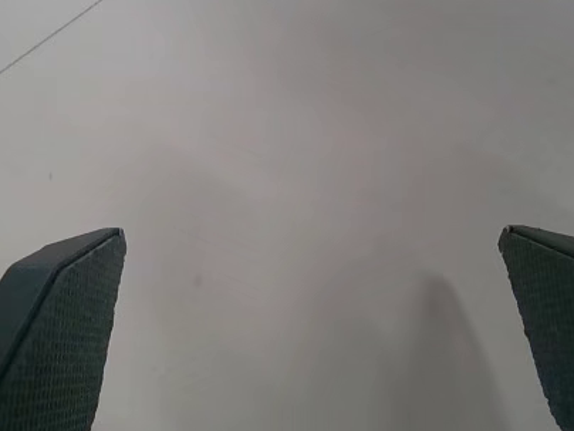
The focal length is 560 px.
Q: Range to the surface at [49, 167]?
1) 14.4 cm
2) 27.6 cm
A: 1) 14.4 cm
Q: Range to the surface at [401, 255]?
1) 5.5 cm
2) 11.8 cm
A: 2) 11.8 cm
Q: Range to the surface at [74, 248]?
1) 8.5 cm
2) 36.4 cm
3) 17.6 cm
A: 1) 8.5 cm
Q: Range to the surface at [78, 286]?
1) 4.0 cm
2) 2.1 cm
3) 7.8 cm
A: 3) 7.8 cm
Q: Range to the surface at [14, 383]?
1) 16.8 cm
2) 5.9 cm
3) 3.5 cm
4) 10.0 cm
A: 2) 5.9 cm
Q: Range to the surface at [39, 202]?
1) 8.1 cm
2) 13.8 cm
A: 2) 13.8 cm
